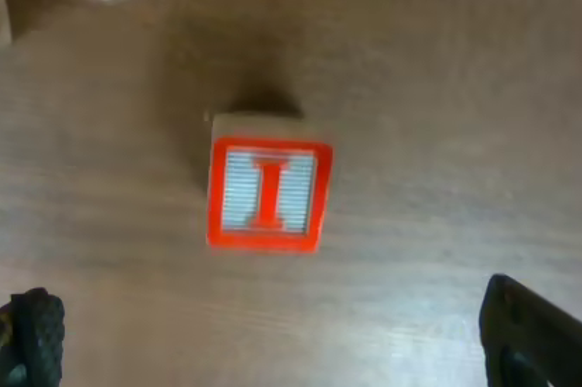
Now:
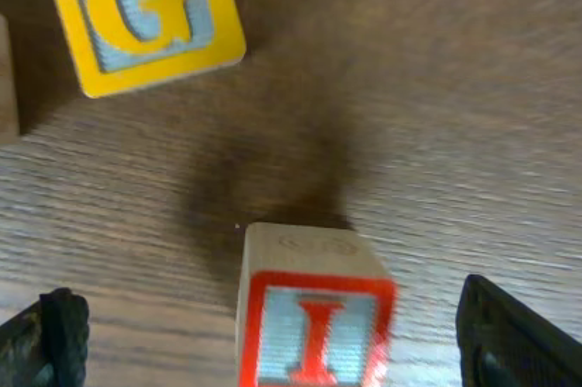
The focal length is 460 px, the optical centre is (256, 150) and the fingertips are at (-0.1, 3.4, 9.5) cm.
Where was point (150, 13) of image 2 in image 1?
out of view
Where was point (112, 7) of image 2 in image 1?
out of view
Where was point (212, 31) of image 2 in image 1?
out of view
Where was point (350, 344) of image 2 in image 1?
[297, 195]
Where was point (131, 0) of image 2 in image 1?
out of view
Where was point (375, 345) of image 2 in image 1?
[317, 196]
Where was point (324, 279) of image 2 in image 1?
[274, 142]
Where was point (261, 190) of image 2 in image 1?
[224, 86]
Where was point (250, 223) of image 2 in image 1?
[216, 114]
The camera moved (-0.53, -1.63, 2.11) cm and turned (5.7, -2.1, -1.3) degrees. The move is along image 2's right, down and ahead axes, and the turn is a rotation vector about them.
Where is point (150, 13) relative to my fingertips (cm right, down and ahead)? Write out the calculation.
Match in image 1: out of view, so can't triangulate
Estimated depth ≈ 8.3 cm
Right of the camera = (x − centre x) × depth / focal length = (150 − 256) × 8.3 / 460 = -1.9 cm
Down from the camera = (y − centre y) × depth / focal length = (13 − 150) × 8.3 / 460 = -2.5 cm
From the fingertips = (right, down, depth) − fingertips = (-1.9, -2.5, 8.3) − (-0.1, 3.4, 9.5) = (-1.8, -5.9, -1.2) cm
If I closed now, would that point be between the fingertips? no
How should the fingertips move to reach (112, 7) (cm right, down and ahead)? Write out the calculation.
Match in image 1: out of view, so can't triangulate
Estimated depth ≈ 8.2 cm
Right of the camera = (x − centre x) × depth / focal length = (112 − 256) × 8.2 / 460 = -2.6 cm
Down from the camera = (y − centre y) × depth / focal length = (7 − 150) × 8.2 / 460 = -2.5 cm
From the fingertips = (right, down, depth) − fingertips = (-2.6, -2.5, 8.2) − (-0.1, 3.4, 9.5) = (-2.5, -5.9, -1.3) cm
If I closed now, would that point be between the fingertips? no
